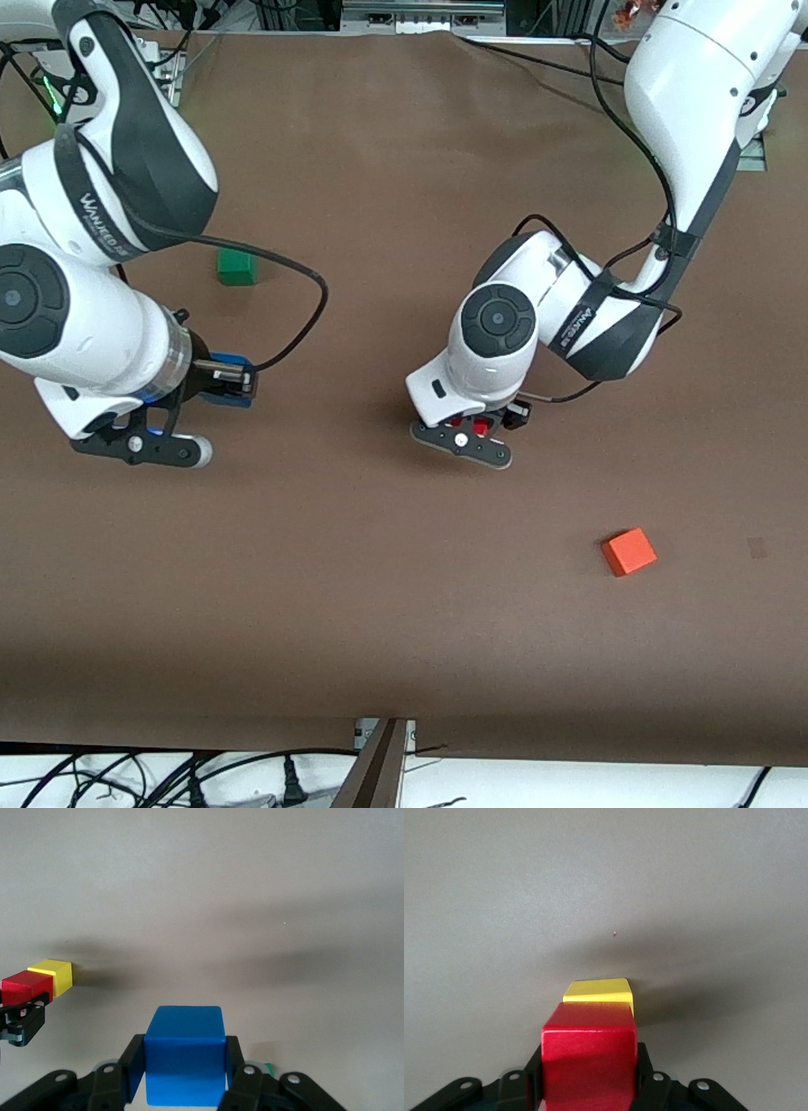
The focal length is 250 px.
Operator: Estimate the camera's range to the blue block at (185, 1061). Report lengths in cm.
Robot: 14.5 cm
Operator: Estimate the distance from the camera to the point at (332, 889). Report lengths in cm.
Robot: 38.1 cm
Operator: What depth would a depth sensor at the camera report for the yellow cube at (54, 975) (cm)?
Robot: 41.4 cm
Operator: Which object lies further away from the lens, the point at (25, 992) or the point at (385, 1085)?
Robot: The point at (385, 1085)
Operator: I'd like the distance from the camera to the point at (109, 1092). Report lengths in cm.
Robot: 9.5 cm
Operator: How far does the camera sit from the point at (195, 886) (cm)?
Robot: 39.5 cm
Operator: what depth is the point at (69, 1089) at
Report lengths in cm.
Robot: 10.3 cm
Operator: how far away is the point at (373, 1011) from the camera in this shot
Report lengths in cm.
Robot: 44.3 cm
